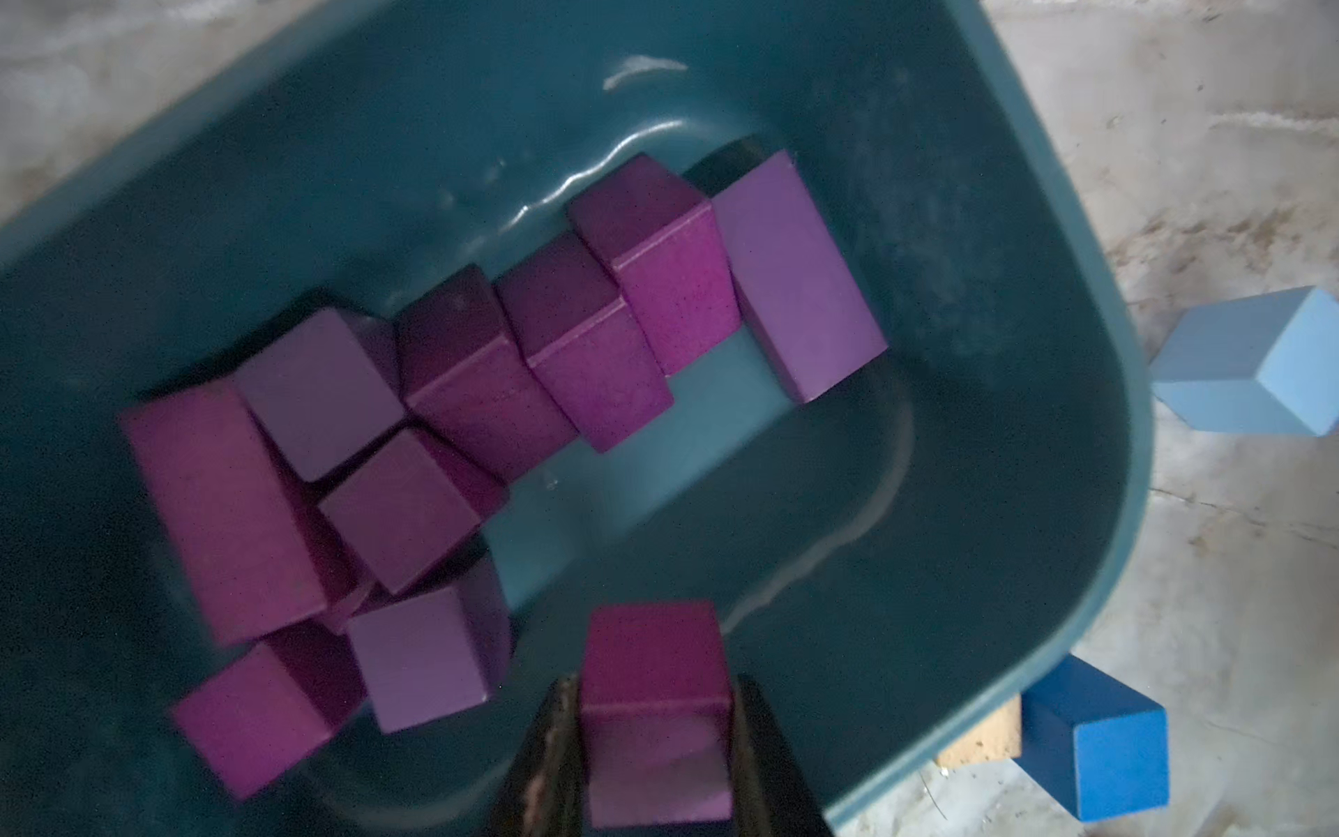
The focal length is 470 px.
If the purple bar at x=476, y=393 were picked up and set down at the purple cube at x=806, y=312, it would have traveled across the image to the right.
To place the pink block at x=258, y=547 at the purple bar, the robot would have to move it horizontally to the right in the image.
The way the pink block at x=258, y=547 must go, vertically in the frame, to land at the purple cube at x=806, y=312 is up.
